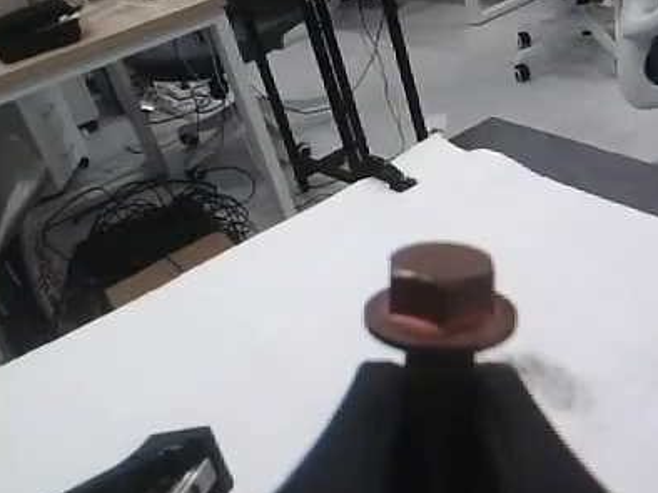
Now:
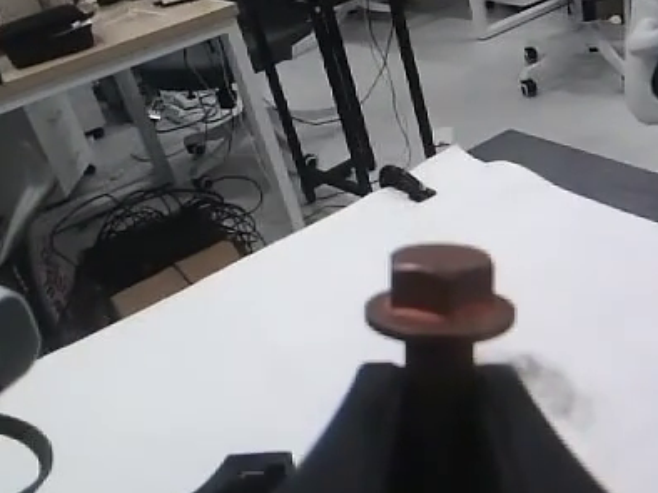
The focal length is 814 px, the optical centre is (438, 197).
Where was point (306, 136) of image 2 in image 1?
[299, 124]
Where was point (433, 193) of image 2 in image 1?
[414, 182]
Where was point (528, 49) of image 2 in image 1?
[521, 33]
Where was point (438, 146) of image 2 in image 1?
[430, 132]
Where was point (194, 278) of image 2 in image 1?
[185, 269]
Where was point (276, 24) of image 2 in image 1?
[266, 13]
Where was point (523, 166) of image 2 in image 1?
[504, 154]
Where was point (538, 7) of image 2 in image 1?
out of view
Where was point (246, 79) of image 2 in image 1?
[235, 70]
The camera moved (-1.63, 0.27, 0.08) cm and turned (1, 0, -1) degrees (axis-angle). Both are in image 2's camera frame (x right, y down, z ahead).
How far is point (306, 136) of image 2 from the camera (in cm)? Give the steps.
Same point in image 1: (299, 124)
Lens distortion: small
Corrected for the turn = (299, 124) rotated by (-1, 0, 1) degrees = (300, 136)
Parallax in x = 300 - 306 = -6 px, too small to triangulate
Depth by eye: about 284.0 cm
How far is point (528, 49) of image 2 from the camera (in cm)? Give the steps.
Same point in image 1: (521, 33)
Lens distortion: small
Corrected for the turn = (521, 33) rotated by (-1, 0, 1) degrees = (523, 49)
Parallax in x = 523 - 528 = -5 px, too small to triangulate
Depth by eye: about 323.5 cm
